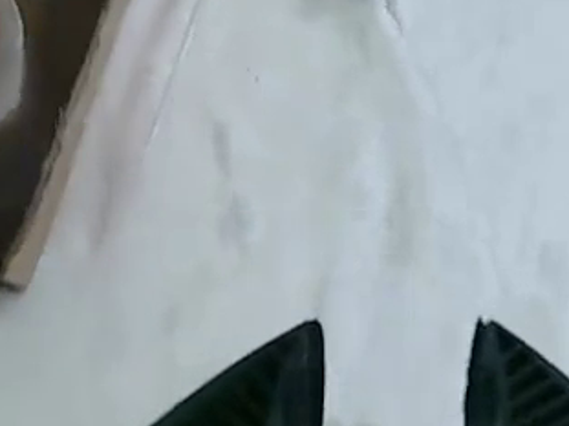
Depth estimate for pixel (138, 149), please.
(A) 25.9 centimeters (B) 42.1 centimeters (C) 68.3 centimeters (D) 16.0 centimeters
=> (A)
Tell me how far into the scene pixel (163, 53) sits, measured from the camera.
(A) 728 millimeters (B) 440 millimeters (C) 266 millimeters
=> (C)
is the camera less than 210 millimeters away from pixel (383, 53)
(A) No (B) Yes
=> (A)
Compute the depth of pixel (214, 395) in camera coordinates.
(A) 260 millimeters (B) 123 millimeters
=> (B)
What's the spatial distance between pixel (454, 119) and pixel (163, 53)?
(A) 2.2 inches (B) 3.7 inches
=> (B)
